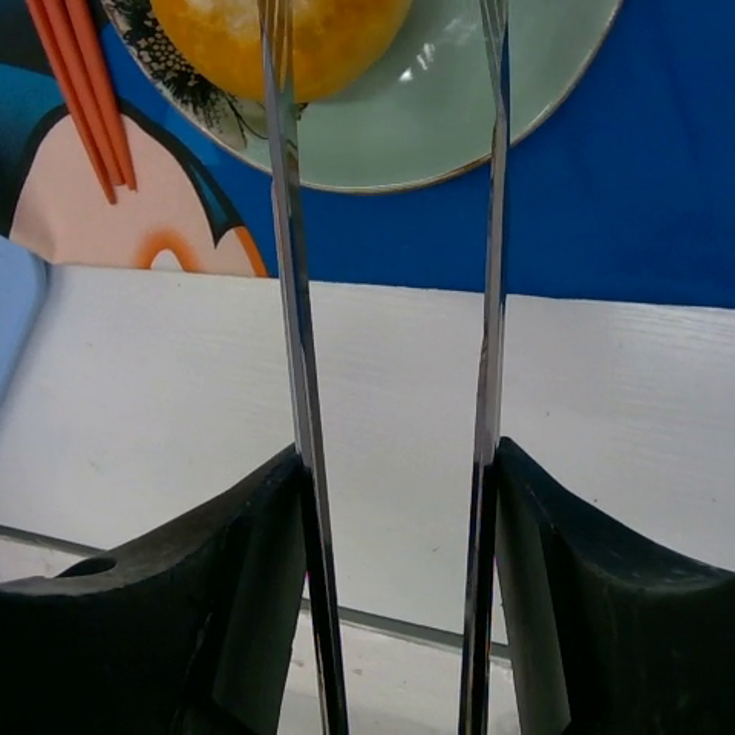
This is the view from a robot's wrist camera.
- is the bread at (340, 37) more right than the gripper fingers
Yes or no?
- no
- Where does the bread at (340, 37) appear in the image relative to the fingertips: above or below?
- above
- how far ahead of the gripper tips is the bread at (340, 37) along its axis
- approx. 12.0 cm
